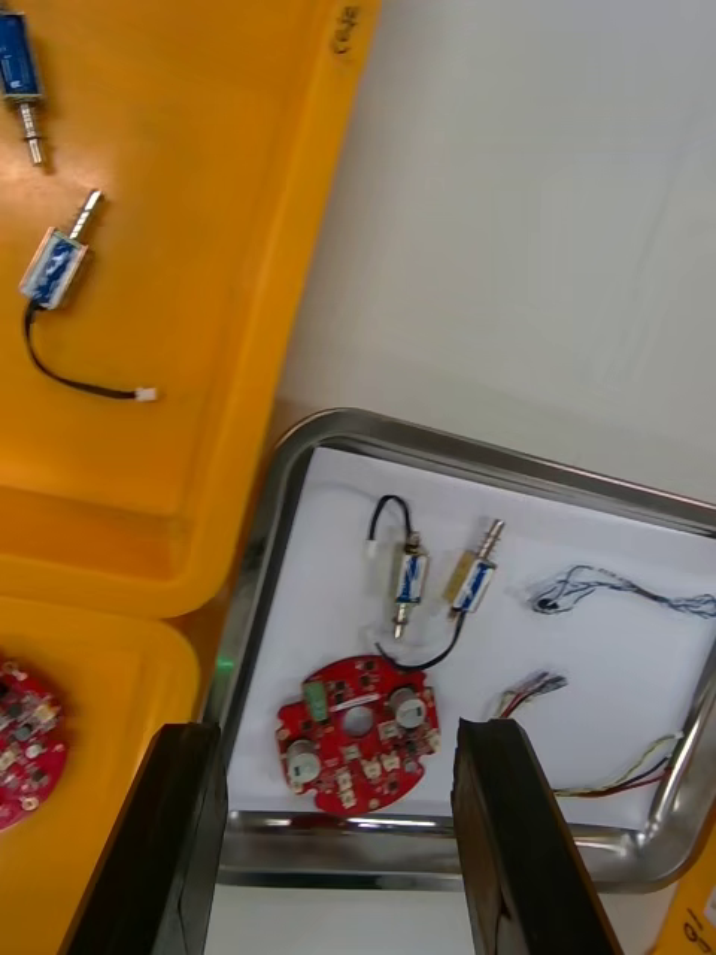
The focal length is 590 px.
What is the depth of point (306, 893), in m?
0.35
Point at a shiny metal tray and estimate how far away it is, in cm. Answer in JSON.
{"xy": [674, 827], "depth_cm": 39.2}
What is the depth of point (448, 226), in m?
0.29
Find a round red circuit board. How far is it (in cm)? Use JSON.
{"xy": [354, 734], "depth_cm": 32.8}
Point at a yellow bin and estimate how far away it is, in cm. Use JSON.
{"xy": [215, 164], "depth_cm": 25.6}
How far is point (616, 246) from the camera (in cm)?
31.2
